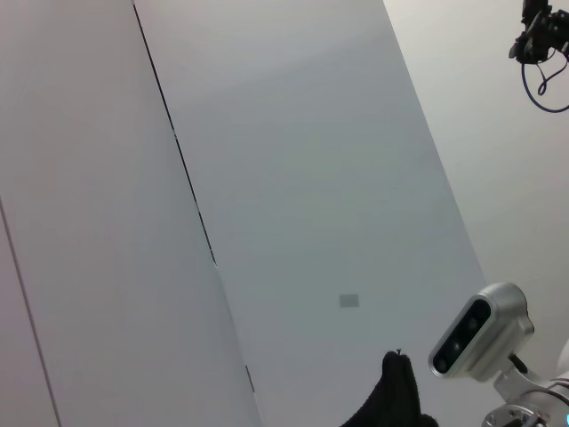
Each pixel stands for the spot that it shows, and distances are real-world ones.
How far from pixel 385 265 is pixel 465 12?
3.916 ft

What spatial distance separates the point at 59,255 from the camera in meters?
0.610

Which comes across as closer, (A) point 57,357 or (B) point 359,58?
(A) point 57,357

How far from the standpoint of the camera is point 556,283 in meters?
1.626

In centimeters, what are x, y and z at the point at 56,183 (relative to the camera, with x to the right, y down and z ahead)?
(-26.2, -3.8, 64.5)

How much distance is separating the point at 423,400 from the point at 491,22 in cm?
130.1

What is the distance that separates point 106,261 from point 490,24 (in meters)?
1.486

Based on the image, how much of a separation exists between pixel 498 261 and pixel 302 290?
101.8 centimetres

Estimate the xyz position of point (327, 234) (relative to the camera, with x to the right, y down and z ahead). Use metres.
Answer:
(0.080, 0.030, 0.886)

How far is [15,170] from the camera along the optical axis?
0.591 meters

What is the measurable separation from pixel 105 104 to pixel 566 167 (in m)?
1.361

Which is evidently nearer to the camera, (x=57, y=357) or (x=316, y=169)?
(x=57, y=357)

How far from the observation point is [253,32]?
92.1 cm

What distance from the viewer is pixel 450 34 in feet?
5.667

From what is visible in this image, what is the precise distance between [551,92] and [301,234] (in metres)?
1.080

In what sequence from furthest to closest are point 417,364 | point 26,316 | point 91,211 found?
point 417,364, point 91,211, point 26,316

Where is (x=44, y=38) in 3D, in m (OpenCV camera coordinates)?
(-0.305, -0.232, 0.715)

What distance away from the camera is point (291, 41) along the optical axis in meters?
0.902

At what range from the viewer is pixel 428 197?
33.19 inches

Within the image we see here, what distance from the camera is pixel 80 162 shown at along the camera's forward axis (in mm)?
699

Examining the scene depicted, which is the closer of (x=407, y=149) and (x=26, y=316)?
(x=26, y=316)

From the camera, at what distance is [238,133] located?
3.046 feet

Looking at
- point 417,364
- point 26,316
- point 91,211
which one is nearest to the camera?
point 26,316
